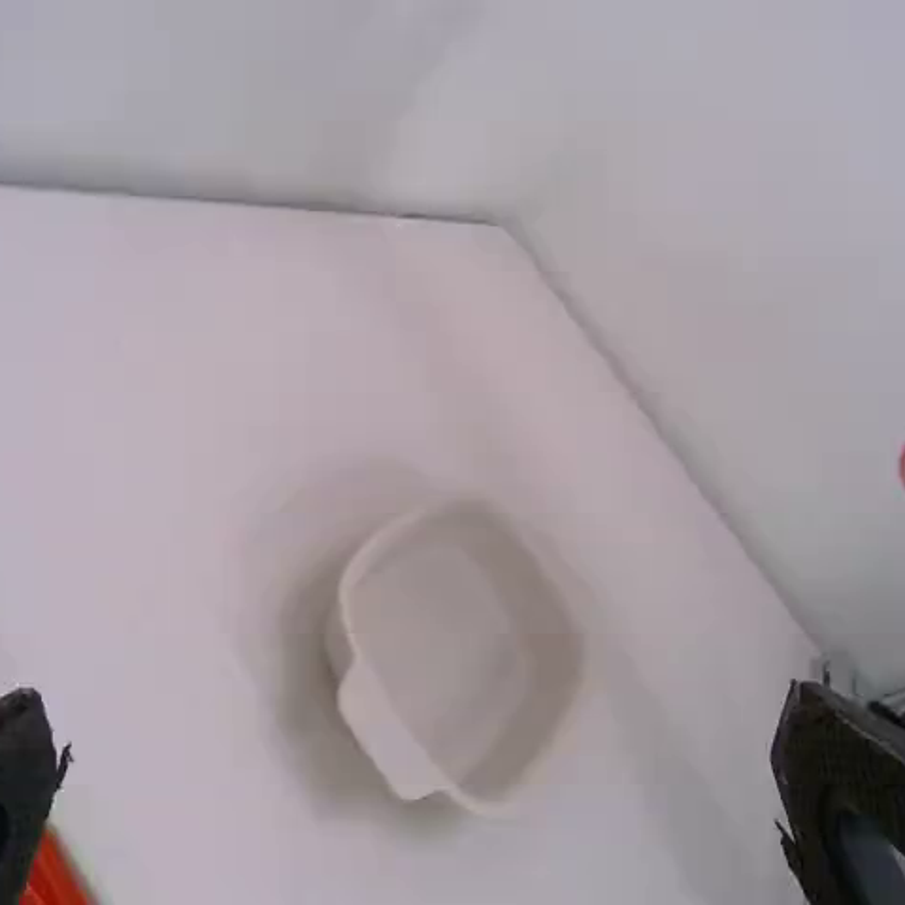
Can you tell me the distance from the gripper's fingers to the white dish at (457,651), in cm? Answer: The gap is 34.1 cm.
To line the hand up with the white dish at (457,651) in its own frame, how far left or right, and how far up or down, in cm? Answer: Move 2.5 cm to the right and 21.5 cm down.
